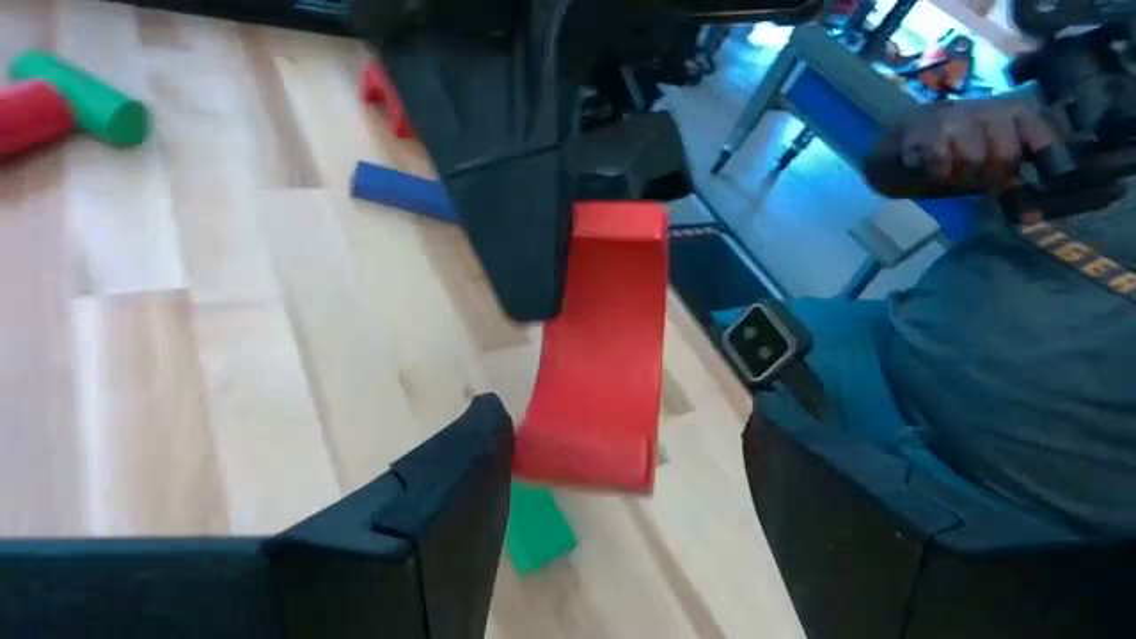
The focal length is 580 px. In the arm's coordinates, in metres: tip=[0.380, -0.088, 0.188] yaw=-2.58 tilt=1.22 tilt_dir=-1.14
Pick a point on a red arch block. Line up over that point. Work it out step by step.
Red arch block: at (590, 426)
Where the gripper would land: (618, 439)
Error right in the image ≈ -0.005 m
Error up in the image ≈ 0.003 m
Image right, in the arm's axes = (cos(yaw), sin(yaw)) = (cos(-2.58), sin(-2.58)) = (-0.846, -0.533)
Image up, in the arm's axes = (-sin(yaw), cos(yaw)) = (0.533, -0.846)
Move = error right × image right + error up × image up = -0.005 × (-0.846, -0.533) + 0.003 × (0.533, -0.846) = (0.006, 0.000) m
Goal = tip + move = (0.380, -0.088) + (0.006, 0.000) = (0.386, -0.088) m
Distance to move = √(0.006² + 0.000²) = 0.006 m
Already lined up (within 0.02 m)? 0.006 < 0.02, so yes
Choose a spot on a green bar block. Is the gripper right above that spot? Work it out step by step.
Green bar block: at (112, 116)
Where the gripper would land: (618, 439)
Error right in the image ≈ -0.242 m
Error up in the image ≈ 0.246 m
Image right, in the arm's axes = (cos(yaw), sin(yaw)) = (cos(-2.58), sin(-2.58)) = (-0.846, -0.533)
Image up, in the arm's axes = (-sin(yaw), cos(yaw)) = (0.533, -0.846)
Move = error right × image right + error up × image up = -0.242 × (-0.846, -0.533) + 0.246 × (0.533, -0.846) = (0.336, -0.079) m
Goal = tip + move = (0.380, -0.088) + (0.336, -0.079) = (0.716, -0.167) m
Distance to move = √(0.336² + (-0.079)²) = 0.345 m
Lined up (within 0.02 m)? 0.345 ≥ 0.02, so no
